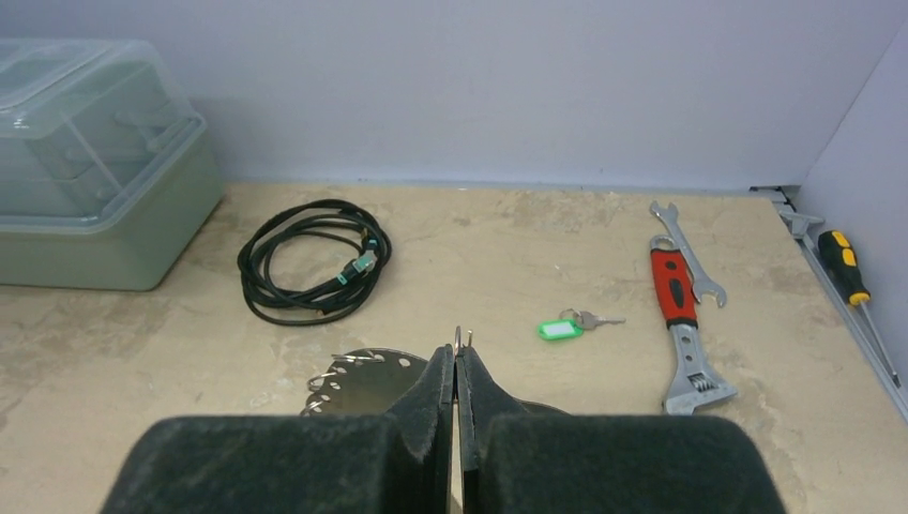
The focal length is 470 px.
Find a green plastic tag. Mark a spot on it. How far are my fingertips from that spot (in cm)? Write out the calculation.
Where the fingertips would meet: at (456, 345), depth ≈ 14.8 cm
Green plastic tag: at (559, 329), depth ≈ 46.5 cm
Forward = object depth - fingertip depth = 46.5 - 14.8 = 31.7 cm
Right of the fingertips ≈ 9.8 cm
Down from the fingertips ≈ 4.0 cm
Straight-line distance = √(forward² + right² + down²) = √(31.7² + 9.8² + 4.0²) = 33.4 cm
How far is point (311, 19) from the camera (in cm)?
53.7
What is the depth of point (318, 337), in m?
0.475
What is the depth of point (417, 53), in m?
0.553
